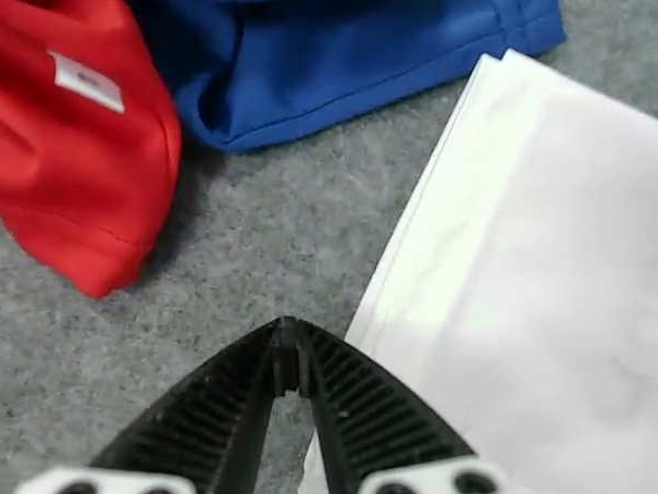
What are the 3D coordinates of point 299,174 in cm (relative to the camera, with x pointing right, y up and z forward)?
(-0.9, 2.2, 15.2)

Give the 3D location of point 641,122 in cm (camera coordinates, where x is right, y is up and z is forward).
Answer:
(9.4, 3.7, 15.2)

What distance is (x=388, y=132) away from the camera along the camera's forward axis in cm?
15.3

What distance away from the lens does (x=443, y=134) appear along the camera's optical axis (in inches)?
6.01

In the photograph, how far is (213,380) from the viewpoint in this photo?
0.102m

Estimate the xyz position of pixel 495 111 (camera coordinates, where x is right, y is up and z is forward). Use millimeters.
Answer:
(50, 41, 153)

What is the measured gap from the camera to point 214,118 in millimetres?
145

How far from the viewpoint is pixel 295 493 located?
0.467 feet

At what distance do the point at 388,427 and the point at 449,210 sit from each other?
79 mm

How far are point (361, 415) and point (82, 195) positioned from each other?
90 mm

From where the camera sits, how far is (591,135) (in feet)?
0.499

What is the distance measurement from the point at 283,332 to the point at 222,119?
66 mm

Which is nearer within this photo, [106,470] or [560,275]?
[106,470]

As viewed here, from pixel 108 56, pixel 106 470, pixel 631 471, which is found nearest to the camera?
pixel 106 470

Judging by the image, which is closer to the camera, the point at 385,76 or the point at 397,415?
the point at 397,415

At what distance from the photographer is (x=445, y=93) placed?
6.05 inches

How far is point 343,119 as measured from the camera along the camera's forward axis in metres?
0.149

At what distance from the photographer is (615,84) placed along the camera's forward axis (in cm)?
15.4

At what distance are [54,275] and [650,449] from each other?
0.181 meters

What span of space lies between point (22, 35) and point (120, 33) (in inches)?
0.84

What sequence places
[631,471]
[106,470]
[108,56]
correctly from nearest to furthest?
[106,470]
[108,56]
[631,471]

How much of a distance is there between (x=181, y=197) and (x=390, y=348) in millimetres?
78
